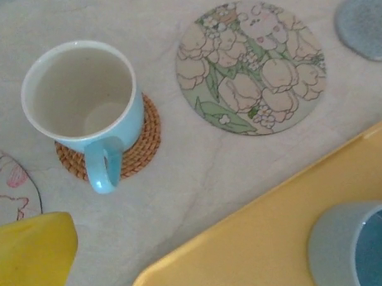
- TCP to the grey-blue coaster @ [373, 27] along tool axis: 0.36 meters
- lateral correction for the floral coaster @ [250, 67]: right
- the floral coaster @ [250, 67] distance to camera: 0.39 meters
- the light-blue mug @ [83, 94] lateral offset: 0.15 meters to the left
